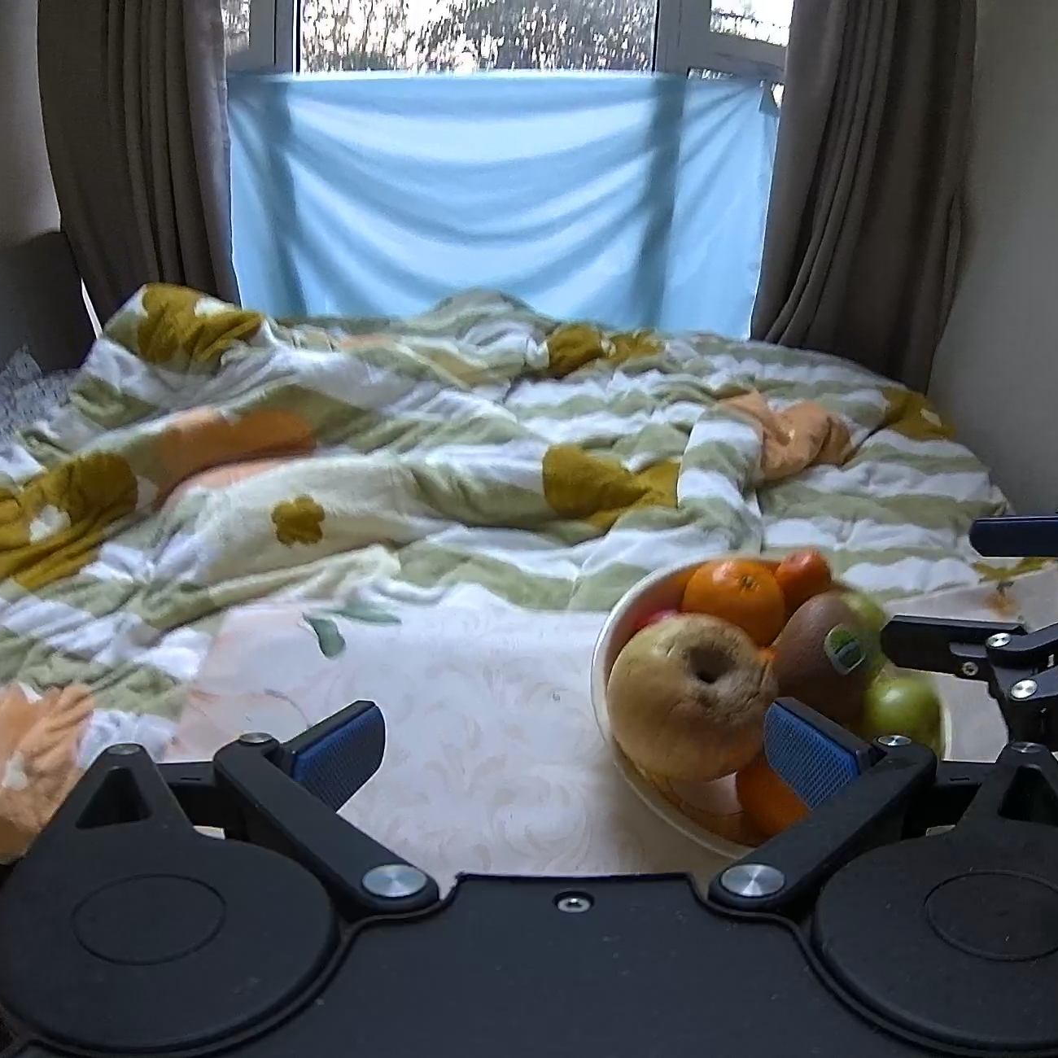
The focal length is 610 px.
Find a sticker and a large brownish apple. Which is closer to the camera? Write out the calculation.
Sticker: pixel (846, 652), depth ≈ 25.3 cm
Large brownish apple: pixel (692, 688), depth ≈ 22.8 cm
Comparison: 22.8 < 25.3
Closer: large brownish apple
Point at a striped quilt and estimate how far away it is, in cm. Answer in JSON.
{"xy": [227, 456], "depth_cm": 73.2}
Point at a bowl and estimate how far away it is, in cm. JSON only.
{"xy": [706, 813], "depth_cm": 24.9}
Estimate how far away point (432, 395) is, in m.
0.86
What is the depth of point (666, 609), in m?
0.34
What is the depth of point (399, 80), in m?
0.99
